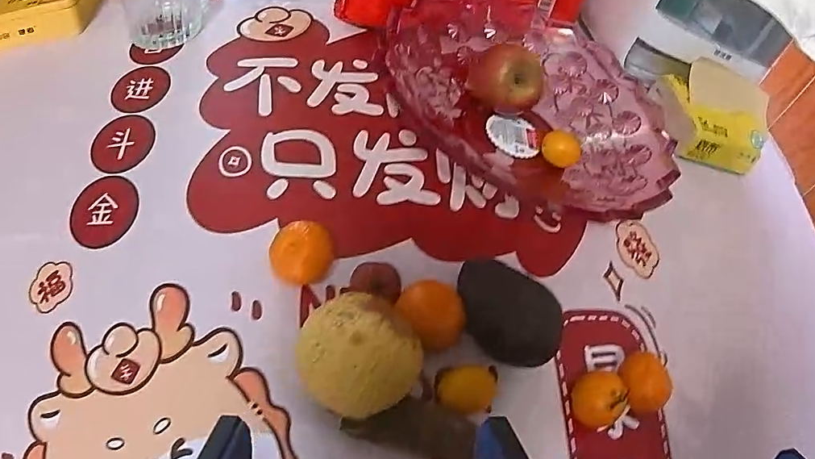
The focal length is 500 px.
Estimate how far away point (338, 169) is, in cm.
37.0
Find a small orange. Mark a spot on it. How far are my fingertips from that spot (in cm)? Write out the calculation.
Where the fingertips would meet: pixel (355, 433), depth ≈ 13.1 cm
Small orange: pixel (303, 246), depth ≈ 30.0 cm
Forward = object depth − fingertip depth = 30.0 − 13.1 = 16.9 cm
Right of the fingertips ≈ -3.2 cm
Down from the fingertips ≈ -7.0 cm
Total distance = √(forward² + right² + down²) = √(16.9² + (-3.2)² + (-7.0)²) = 18.6 cm
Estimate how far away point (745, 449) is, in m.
0.320
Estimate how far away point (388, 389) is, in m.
0.247
